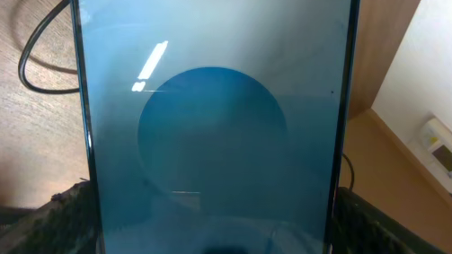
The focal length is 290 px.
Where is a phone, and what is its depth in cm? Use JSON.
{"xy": [216, 35], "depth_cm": 7.8}
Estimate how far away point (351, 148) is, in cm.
86.9
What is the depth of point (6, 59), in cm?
24.3
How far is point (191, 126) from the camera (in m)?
0.09
